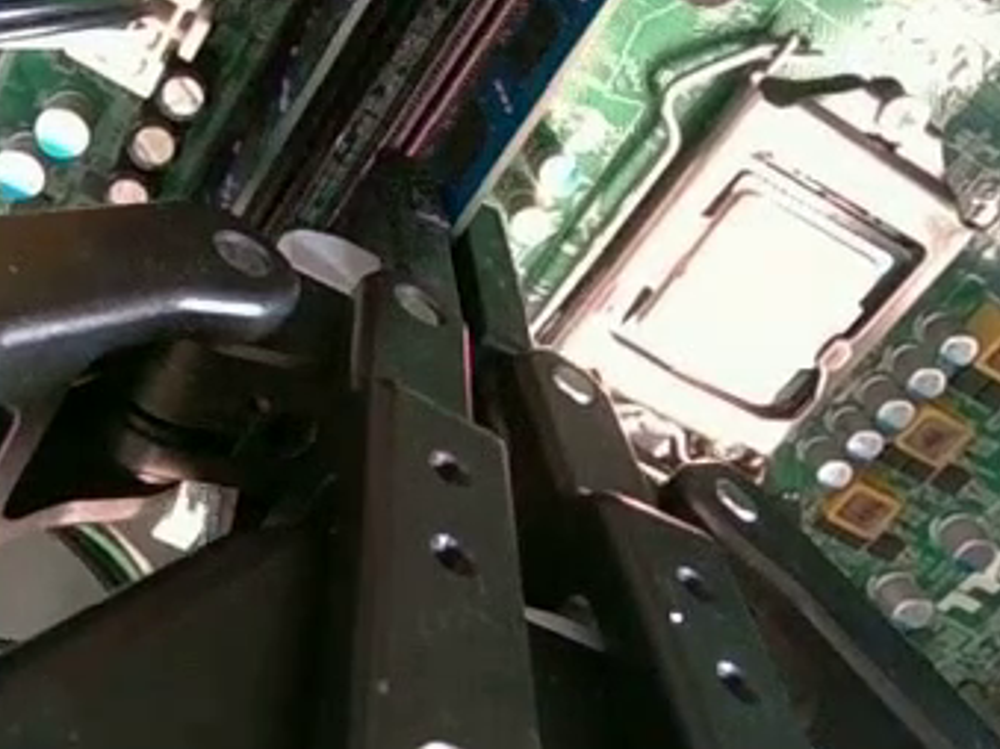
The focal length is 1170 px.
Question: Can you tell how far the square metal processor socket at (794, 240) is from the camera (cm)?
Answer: Maybe 18.0 cm.

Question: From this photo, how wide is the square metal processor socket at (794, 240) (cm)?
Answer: 5.5 cm wide.

